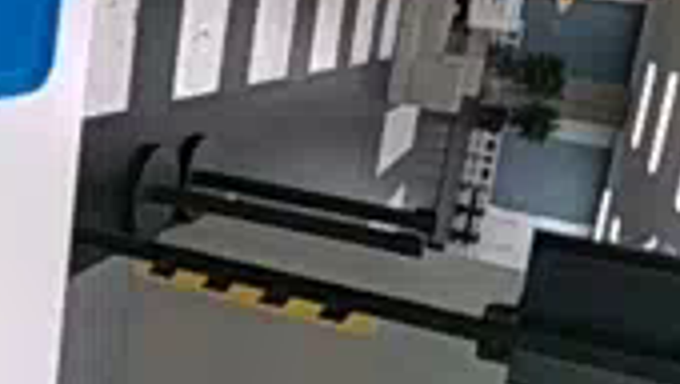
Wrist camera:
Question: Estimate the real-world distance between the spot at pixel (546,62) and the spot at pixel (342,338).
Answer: Around 1095 centimetres.

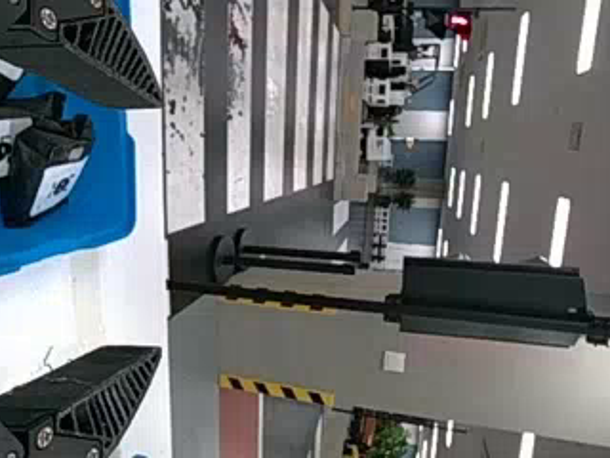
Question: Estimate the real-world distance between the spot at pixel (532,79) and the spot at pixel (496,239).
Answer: Around 234 centimetres.

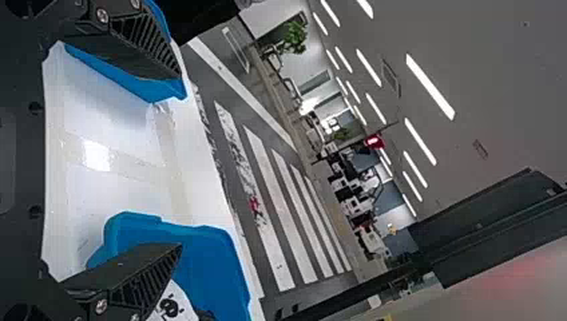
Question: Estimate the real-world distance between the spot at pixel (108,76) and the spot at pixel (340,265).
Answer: Around 538 centimetres.

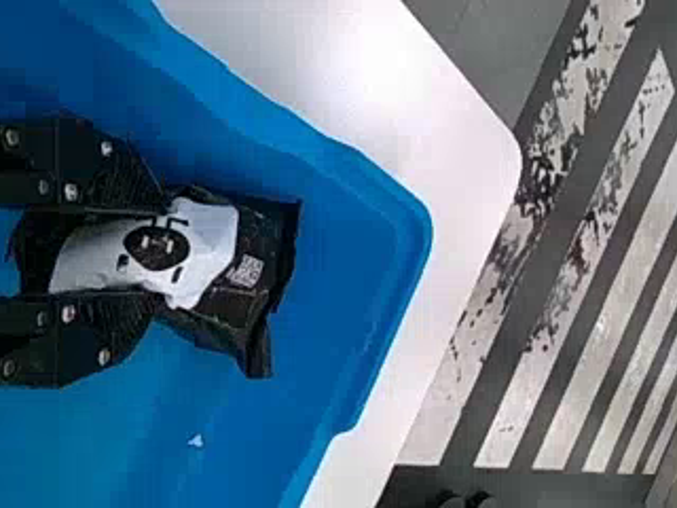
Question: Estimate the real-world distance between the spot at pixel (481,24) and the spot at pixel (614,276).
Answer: Around 200 centimetres.

